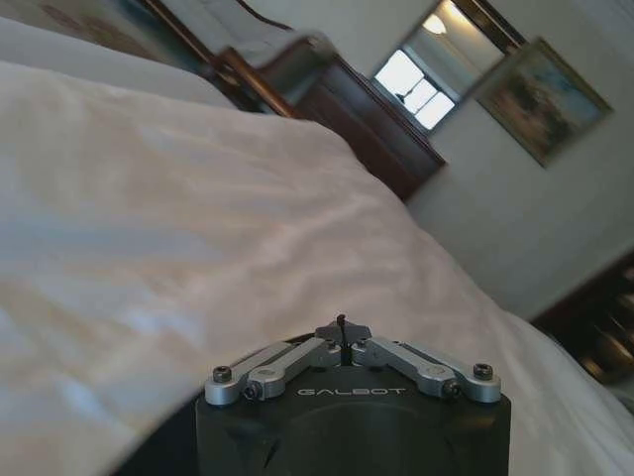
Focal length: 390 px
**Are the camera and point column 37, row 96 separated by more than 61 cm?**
No.

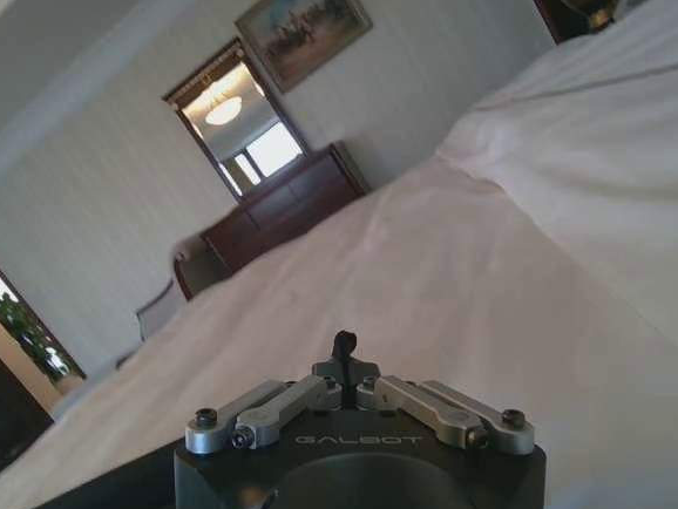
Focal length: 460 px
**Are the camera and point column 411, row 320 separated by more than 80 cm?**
No.

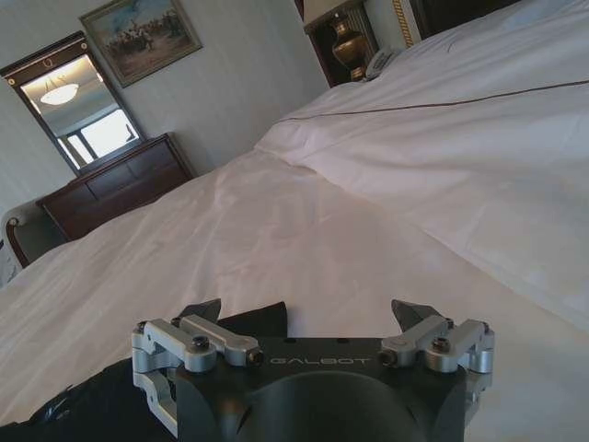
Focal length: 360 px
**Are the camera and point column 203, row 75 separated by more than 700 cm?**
No.

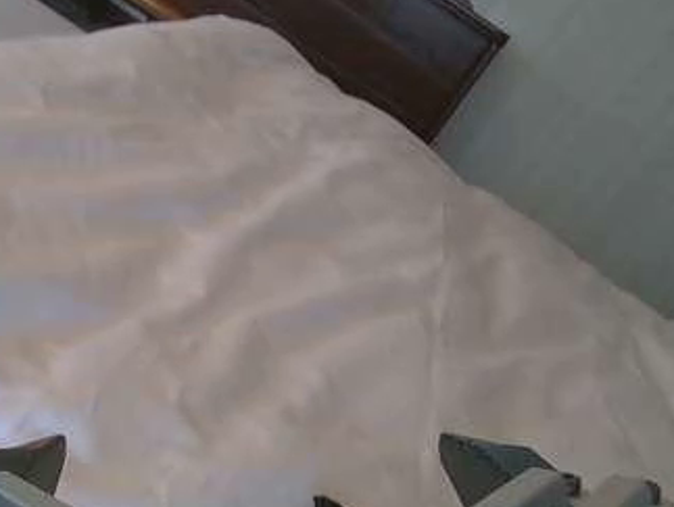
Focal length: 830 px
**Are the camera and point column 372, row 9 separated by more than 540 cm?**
No.

